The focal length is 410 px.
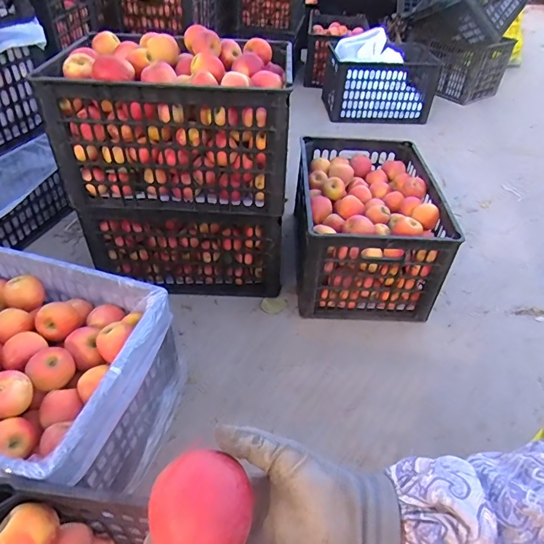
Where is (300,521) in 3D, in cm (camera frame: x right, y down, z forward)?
(1.9, 16.6, 27.4)

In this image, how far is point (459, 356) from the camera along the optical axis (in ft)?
3.346

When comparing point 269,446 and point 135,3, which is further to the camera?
point 135,3

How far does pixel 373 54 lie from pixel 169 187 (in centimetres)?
163.1

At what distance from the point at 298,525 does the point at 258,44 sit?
947 mm

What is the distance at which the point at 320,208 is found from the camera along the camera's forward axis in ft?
3.602

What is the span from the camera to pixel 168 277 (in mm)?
1106

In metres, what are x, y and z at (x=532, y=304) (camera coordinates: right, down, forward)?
(0.729, 0.090, 1.154)

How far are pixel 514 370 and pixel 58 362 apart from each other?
991 mm

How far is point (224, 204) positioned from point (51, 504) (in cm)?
62.7

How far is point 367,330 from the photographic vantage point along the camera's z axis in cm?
104.4

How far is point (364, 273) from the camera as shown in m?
0.984

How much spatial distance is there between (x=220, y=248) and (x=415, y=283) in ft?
1.611

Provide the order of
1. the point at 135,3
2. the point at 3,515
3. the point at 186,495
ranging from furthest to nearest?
the point at 135,3 → the point at 3,515 → the point at 186,495

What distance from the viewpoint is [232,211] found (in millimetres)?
938

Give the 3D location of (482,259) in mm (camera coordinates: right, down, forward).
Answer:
(657, -39, 1286)

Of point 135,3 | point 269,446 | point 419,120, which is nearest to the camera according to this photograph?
point 269,446

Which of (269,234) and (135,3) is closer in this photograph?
(269,234)

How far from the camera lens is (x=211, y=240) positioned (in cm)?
101.0

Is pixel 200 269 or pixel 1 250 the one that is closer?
pixel 1 250

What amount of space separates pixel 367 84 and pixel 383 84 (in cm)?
8.6

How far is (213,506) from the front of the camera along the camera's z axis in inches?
10.36

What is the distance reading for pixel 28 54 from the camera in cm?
107.7
